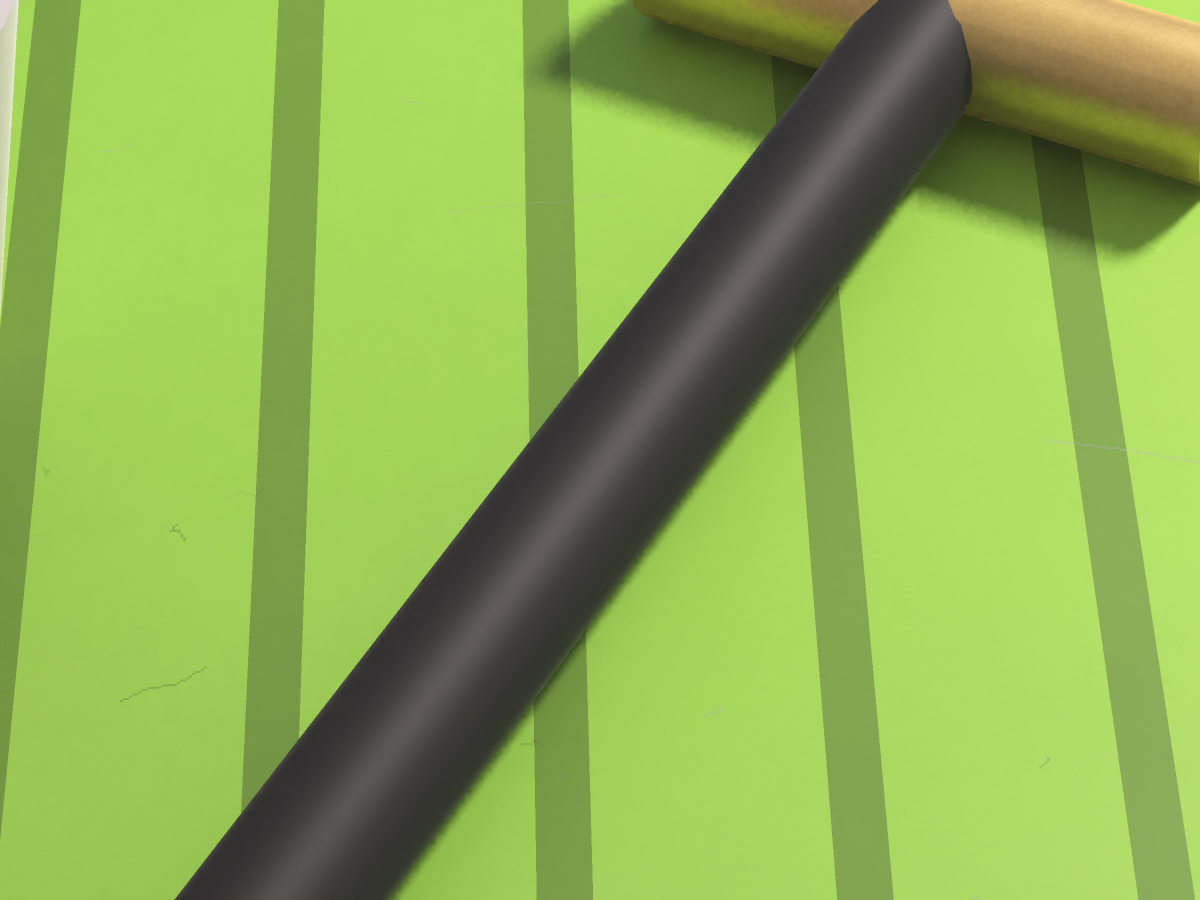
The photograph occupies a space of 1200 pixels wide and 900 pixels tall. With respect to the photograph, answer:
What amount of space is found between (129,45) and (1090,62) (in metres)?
0.176

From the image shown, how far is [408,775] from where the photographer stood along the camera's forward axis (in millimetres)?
691

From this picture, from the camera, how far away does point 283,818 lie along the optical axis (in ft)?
2.234

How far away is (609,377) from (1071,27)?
0.392 ft

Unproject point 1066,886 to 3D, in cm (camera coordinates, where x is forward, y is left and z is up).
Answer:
(70.3, -7.0, -6.5)

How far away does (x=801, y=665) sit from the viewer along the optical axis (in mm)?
737

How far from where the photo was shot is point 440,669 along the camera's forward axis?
70.3 centimetres

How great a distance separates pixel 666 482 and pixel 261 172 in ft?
0.402

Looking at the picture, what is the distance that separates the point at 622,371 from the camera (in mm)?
751

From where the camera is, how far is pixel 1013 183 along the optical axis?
0.823 metres

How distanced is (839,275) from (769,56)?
75mm

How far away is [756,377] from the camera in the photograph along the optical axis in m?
0.766

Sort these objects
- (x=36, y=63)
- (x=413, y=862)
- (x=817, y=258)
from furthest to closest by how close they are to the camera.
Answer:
(x=36, y=63) > (x=817, y=258) > (x=413, y=862)

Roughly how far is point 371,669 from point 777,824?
0.066 m

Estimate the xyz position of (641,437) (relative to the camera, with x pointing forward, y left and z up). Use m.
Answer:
(0.742, -0.007, 0.002)

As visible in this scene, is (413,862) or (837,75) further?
(837,75)

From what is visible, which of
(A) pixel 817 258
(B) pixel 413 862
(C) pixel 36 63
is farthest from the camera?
(C) pixel 36 63

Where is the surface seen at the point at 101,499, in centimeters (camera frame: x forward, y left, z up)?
(76.8, 8.2, -0.8)

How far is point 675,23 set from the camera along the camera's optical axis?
0.851 metres

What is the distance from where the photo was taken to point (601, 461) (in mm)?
736

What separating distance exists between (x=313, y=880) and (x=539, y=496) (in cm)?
8.4

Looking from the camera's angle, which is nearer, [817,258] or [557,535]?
[557,535]

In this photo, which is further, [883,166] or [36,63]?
[36,63]
